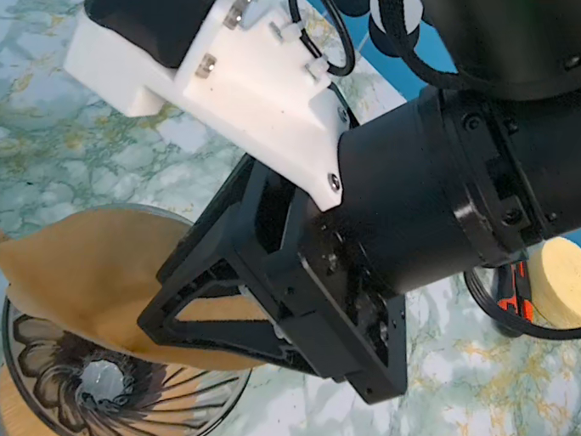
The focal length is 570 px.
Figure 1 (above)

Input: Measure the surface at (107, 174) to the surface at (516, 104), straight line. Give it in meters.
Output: 0.402
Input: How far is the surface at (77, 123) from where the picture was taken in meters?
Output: 0.503
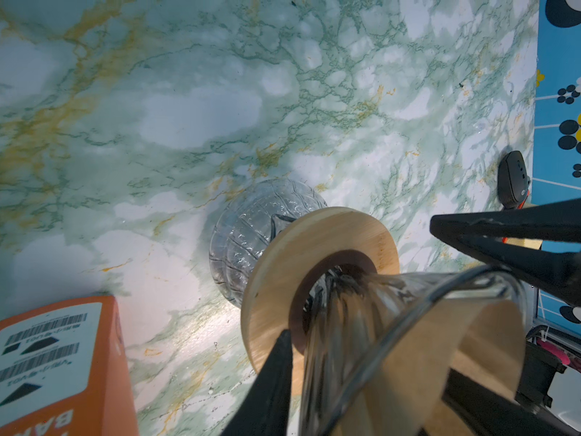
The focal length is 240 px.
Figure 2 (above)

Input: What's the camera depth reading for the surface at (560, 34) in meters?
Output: 0.351
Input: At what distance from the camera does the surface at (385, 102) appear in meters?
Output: 0.247
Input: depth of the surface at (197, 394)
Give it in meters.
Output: 0.239
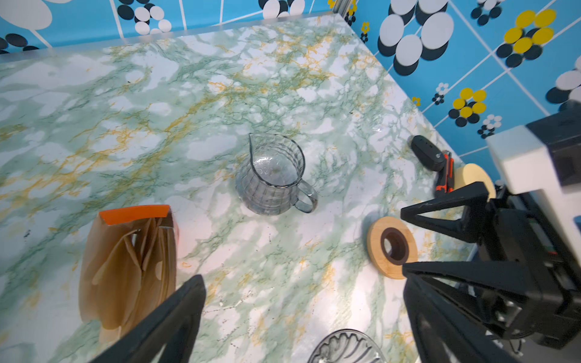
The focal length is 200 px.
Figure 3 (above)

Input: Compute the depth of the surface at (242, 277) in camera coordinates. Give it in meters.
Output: 0.307
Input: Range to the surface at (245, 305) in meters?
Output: 0.297
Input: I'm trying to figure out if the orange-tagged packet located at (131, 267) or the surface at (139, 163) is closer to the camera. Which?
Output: orange-tagged packet located at (131, 267)
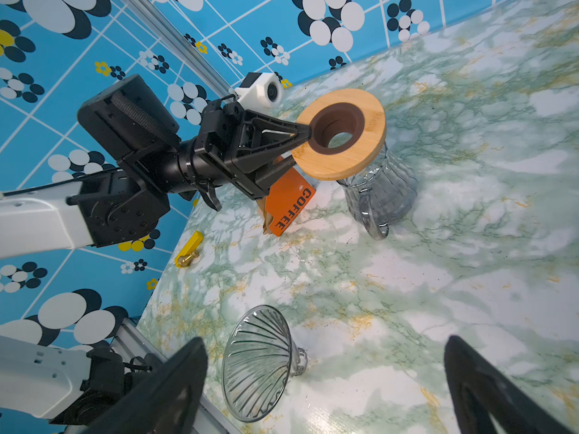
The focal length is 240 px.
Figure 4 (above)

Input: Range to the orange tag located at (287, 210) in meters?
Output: 0.450
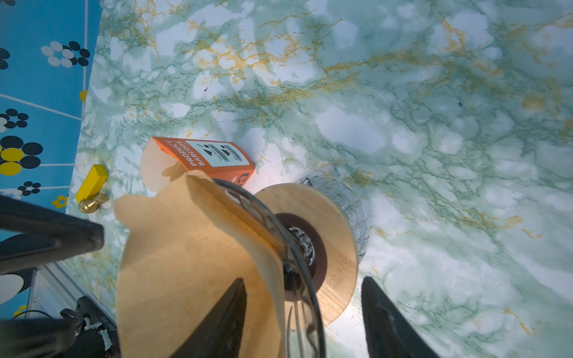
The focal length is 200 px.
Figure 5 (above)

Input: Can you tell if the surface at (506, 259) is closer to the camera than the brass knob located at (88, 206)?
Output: Yes
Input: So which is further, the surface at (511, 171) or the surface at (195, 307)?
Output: surface at (511, 171)
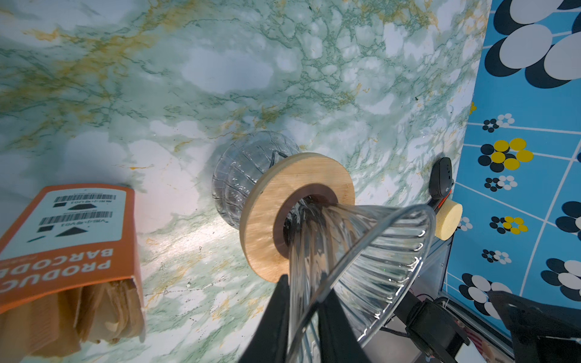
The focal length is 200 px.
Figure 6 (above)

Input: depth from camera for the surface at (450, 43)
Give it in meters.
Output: 0.377
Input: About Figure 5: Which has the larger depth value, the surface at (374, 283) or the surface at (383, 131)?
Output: surface at (383, 131)
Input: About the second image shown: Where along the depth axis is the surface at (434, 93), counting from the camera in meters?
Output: 0.274
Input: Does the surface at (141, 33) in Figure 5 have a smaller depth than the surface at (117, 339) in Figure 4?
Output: Yes
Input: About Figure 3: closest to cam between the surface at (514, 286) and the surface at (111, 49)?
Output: surface at (514, 286)
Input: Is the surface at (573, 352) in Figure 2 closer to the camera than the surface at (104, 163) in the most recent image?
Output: No
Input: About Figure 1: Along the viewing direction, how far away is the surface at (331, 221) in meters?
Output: 0.182
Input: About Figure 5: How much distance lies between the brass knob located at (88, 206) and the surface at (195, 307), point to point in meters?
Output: 0.467
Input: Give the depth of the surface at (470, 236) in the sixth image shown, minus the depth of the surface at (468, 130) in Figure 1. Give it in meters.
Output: 0.460
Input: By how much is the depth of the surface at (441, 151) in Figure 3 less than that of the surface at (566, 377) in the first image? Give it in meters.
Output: 0.131
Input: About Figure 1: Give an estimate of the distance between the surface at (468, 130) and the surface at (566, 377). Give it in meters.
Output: 0.545
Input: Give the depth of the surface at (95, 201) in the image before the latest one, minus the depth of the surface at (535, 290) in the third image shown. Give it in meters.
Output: 0.270
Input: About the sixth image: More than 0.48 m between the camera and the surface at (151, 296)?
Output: No
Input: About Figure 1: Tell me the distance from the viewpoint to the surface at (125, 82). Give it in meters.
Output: 0.163
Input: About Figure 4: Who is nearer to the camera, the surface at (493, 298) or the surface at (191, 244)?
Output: surface at (493, 298)
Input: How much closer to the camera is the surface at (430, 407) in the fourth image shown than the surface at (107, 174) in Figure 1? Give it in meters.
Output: 0.266
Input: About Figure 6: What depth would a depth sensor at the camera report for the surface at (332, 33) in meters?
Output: 0.244
